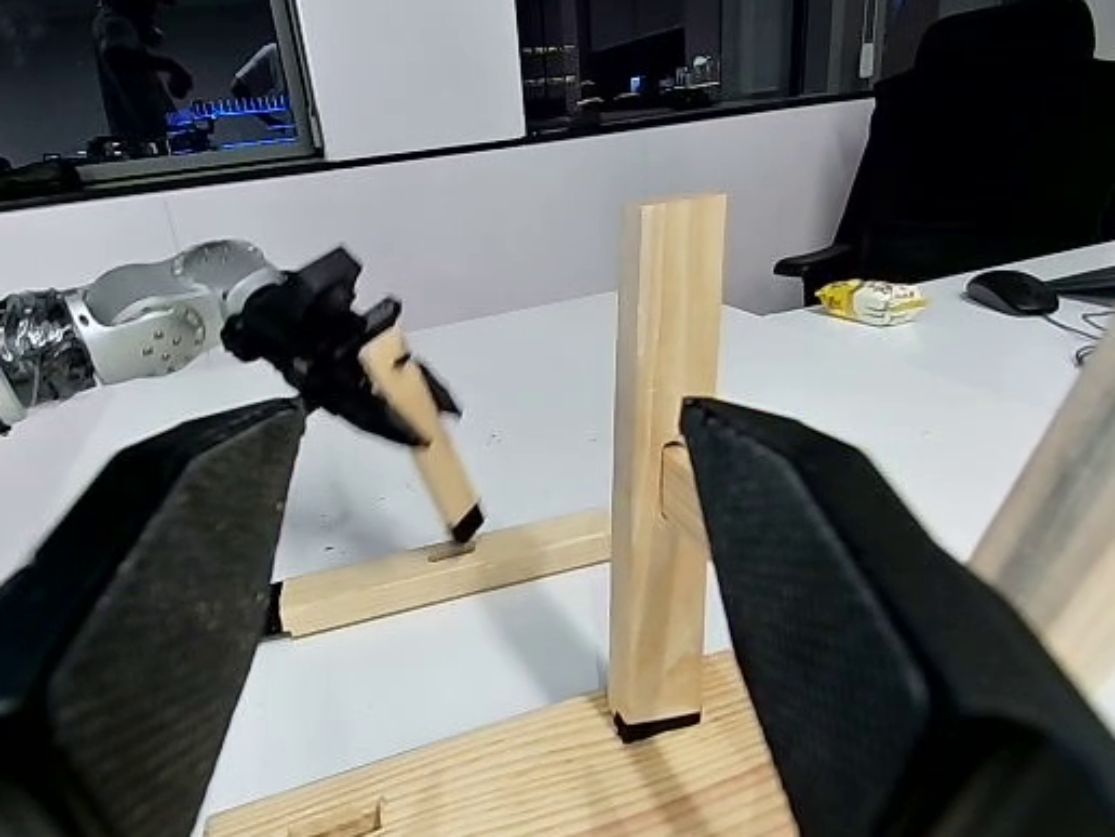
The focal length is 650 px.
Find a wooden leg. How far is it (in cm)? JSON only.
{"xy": [673, 241], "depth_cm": 24.0}
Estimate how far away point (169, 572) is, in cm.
6.8
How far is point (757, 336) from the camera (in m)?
0.760
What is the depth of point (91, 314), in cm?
37.1
